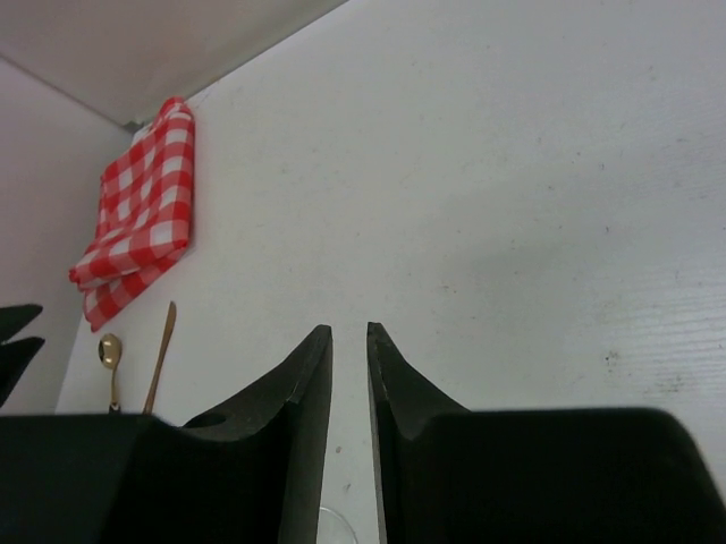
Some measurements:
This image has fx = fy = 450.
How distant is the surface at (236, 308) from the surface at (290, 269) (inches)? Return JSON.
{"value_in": 3.2}
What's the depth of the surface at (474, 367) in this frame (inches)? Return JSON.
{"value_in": 11.7}
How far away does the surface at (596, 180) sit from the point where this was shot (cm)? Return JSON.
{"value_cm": 28.8}
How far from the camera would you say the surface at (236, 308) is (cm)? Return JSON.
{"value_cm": 46.5}
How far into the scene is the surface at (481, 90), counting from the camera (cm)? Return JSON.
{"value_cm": 36.5}
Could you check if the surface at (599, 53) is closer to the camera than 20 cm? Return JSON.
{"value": false}
